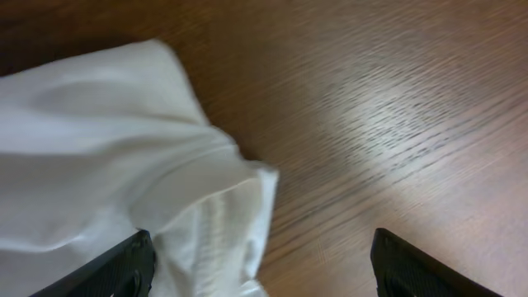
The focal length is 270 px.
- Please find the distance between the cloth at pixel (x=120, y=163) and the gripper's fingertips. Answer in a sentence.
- The distance from the fingertips to the cloth at pixel (x=120, y=163) is 7.3 centimetres.
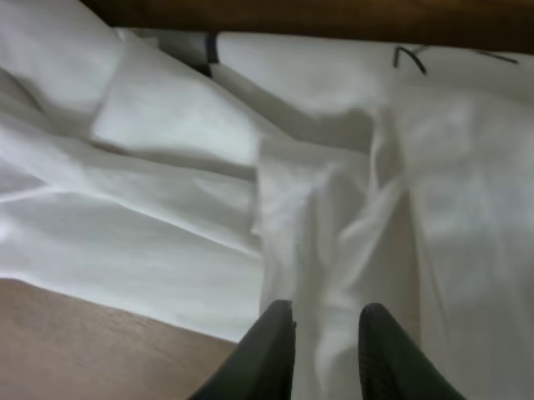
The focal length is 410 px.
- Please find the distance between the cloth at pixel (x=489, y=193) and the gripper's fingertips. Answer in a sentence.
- The distance from the fingertips to the cloth at pixel (x=489, y=193) is 7.3 centimetres.
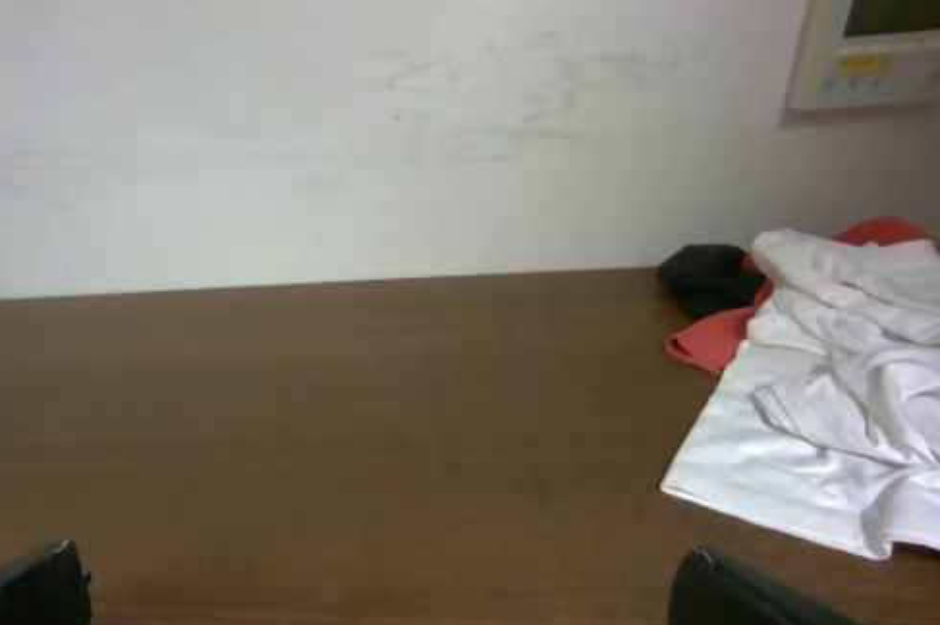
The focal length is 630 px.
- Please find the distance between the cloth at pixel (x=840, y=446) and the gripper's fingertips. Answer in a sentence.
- The distance from the fingertips to the cloth at pixel (x=840, y=446) is 36.9 centimetres.
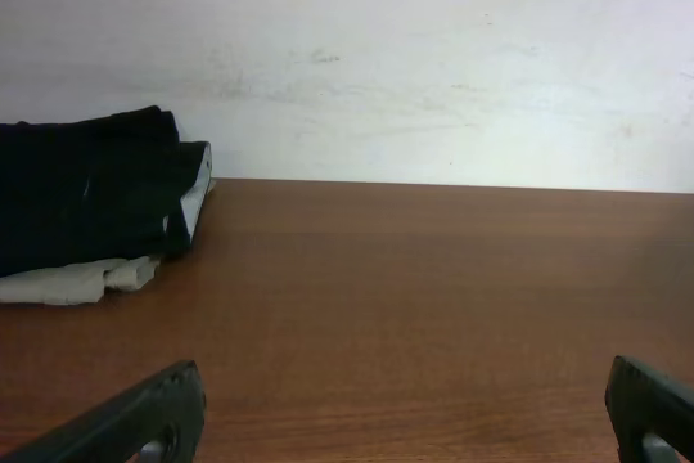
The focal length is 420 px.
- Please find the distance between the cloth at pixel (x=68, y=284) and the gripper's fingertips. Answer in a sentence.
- The distance from the fingertips to the cloth at pixel (x=68, y=284) is 37.4 centimetres.
